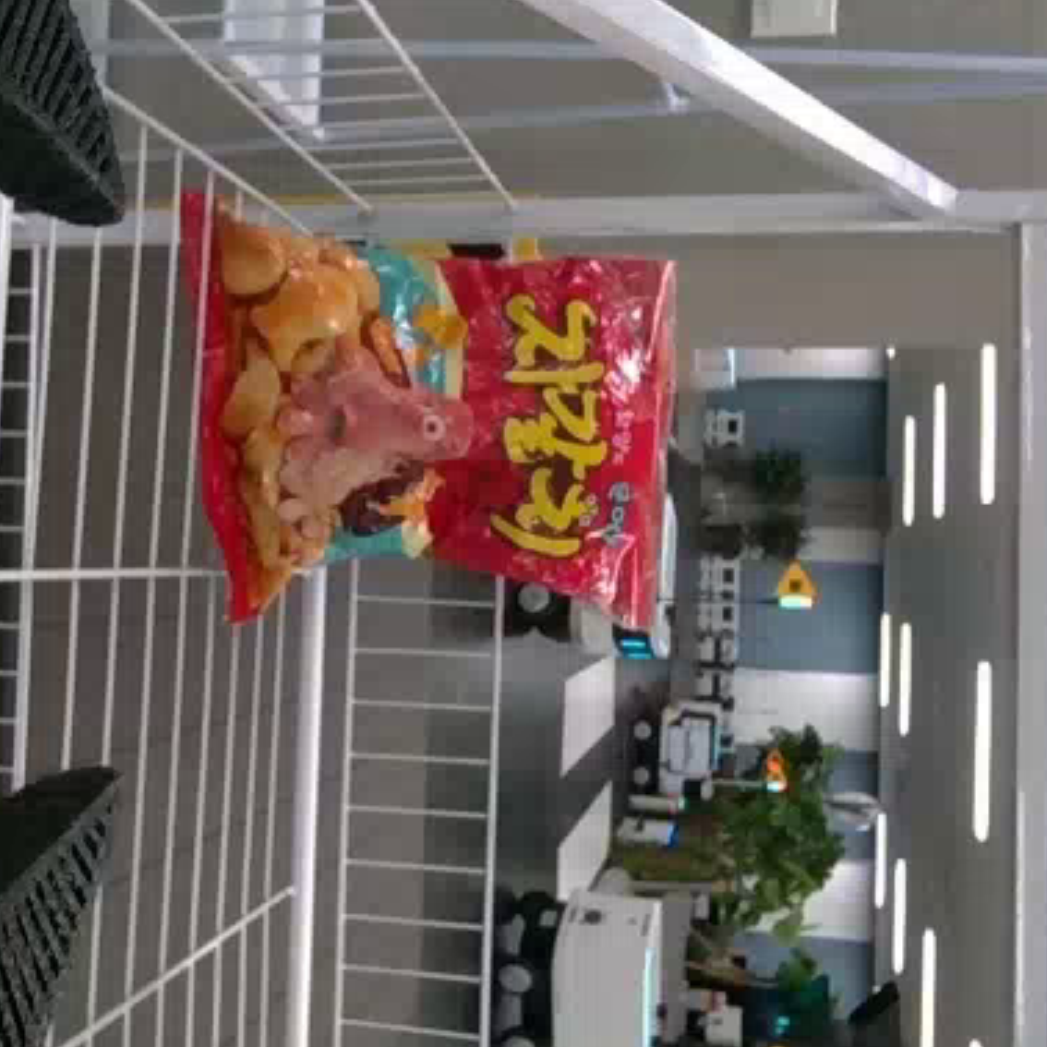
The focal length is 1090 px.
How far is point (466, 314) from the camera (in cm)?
48.0
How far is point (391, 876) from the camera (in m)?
1.215
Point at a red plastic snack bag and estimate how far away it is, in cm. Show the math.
Location: (552, 502)
Endpoints: (546, 585), (558, 261)
Apparent size = √((558 − 546)² + (585 − 261)²) = 324 px
Real size ≈ 14.8 cm
Depth = focal length × real size ÷ apparent size = 1090 × 14.8 ÷ 324 = 49.8 cm
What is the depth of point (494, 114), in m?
1.620
